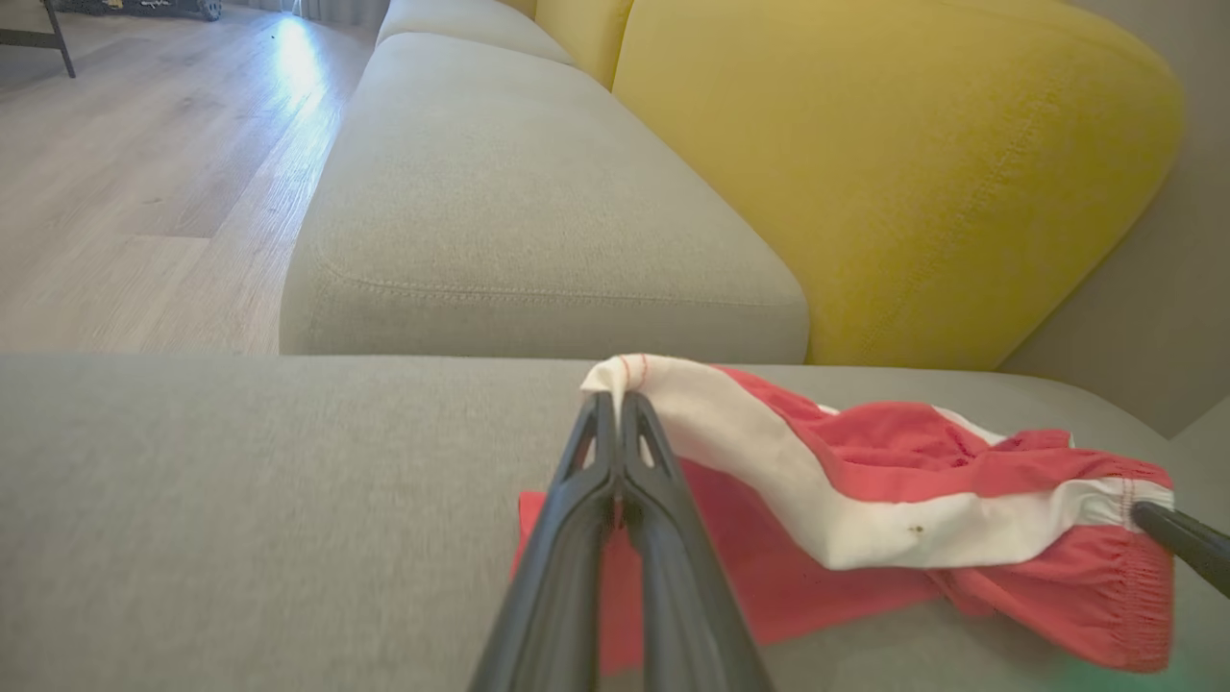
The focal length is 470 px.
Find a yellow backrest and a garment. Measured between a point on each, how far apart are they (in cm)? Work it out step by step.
Yellow backrest: pixel (933, 137), depth ≈ 47.6 cm
Garment: pixel (881, 507), depth ≈ 18.5 cm
Gap across the image ≈ 37.1 cm
Depth gap = 47.6 - 18.5 = 29.1 cm
Distance = √(gap across the image² + depth gap²) = √(37.1² + 29.1²) = 47.2 cm
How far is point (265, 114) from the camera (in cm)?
141.2
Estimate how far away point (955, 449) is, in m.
0.23
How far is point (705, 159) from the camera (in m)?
0.85
